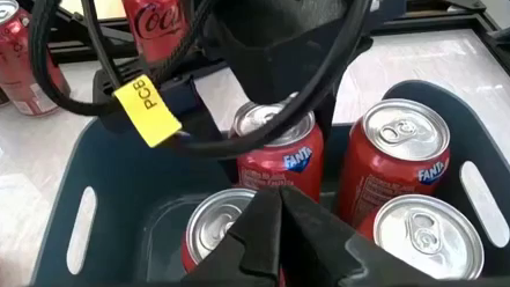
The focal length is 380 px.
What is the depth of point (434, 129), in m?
0.243
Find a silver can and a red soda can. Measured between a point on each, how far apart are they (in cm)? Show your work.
Silver can: pixel (426, 234), depth: about 19.8 cm
Red soda can: pixel (398, 155), depth: about 23.2 cm
Difference in the image plane: about 4.1 cm
Depth difference = 23.2 - 19.8 = 3.4 cm
Straight-line distance = sqrt(difference in the image plane^2 + depth difference^2) = sqrt(4.1^2 + 3.4^2) = 5.3 cm
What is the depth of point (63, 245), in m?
0.221
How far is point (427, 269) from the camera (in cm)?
18.6
